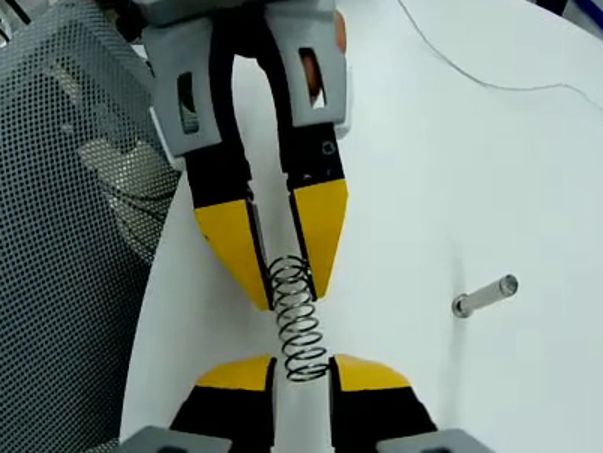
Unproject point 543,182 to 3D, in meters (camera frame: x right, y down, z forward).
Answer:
(0.227, -0.038, 0.231)

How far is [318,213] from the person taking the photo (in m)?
0.119

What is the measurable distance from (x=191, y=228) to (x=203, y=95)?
123 mm

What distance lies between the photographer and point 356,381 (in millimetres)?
86

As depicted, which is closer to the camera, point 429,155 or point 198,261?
point 198,261

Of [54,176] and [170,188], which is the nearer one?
[54,176]

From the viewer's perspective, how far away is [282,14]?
0.108 m

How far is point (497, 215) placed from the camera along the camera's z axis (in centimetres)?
21.8

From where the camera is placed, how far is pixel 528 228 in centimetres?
21.3

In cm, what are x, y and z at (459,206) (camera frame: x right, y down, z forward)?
(12.2, -1.4, 22.2)

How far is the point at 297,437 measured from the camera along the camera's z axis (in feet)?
0.523

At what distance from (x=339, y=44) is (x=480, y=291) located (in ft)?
0.498

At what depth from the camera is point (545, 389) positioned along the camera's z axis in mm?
159

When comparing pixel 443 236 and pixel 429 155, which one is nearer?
pixel 443 236

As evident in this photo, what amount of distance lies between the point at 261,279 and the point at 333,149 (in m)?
0.058

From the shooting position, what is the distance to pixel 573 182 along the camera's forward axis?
0.762 ft

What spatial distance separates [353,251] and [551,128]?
0.281 meters
